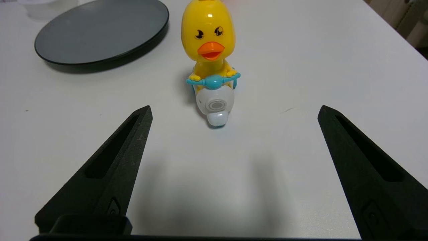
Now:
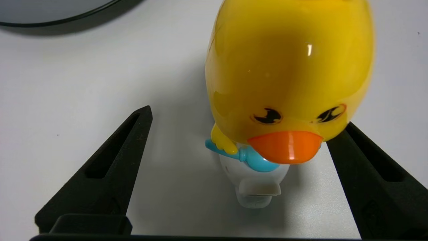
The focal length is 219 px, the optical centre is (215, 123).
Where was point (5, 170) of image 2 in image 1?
[70, 133]
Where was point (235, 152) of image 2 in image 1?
[199, 79]
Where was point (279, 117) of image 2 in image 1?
[202, 33]
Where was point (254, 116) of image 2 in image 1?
[195, 36]
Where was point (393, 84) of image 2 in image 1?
[295, 69]
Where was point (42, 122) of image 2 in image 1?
[91, 109]
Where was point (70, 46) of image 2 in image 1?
[106, 76]
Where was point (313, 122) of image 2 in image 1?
[214, 35]
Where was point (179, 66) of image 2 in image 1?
[172, 76]
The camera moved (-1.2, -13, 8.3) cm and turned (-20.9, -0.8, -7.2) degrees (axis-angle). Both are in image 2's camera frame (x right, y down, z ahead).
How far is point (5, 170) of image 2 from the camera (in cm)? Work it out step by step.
Same point in image 1: (70, 133)
Lens distortion: small
With the camera's turn undone = (70, 133) rotated by (20.9, 0.8, 7.2) degrees = (70, 31)
Shift in y = 31 - 170 = -139 px
Pixels from centre = 31 - 123 = -92 px
Depth = (focal length * move down - pixels from centre * move ahead) / shift = (219 * (-13) - (-92) * 8.3) / (-139) = (-2847 - (-763.6)) / (-139) = -2083.4 / (-139) = 15.0 cm
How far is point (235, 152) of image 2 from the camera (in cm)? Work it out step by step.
Same point in image 1: (199, 79)
Lens distortion: small
With the camera's turn undone = (199, 79) rotated by (20.9, 0.8, 7.2) degrees = (212, -17)
Shift in y = -17 - 152 = -169 px
Pixels from centre = -17 - 123 = -140 px
Depth = (focal length * move down - pixels from centre * move ahead) / shift = (219 * (-13) - (-140) * 8.3) / (-169) = (-2847 - (-1162)) / (-169) = -1685 / (-169) = 10.0 cm
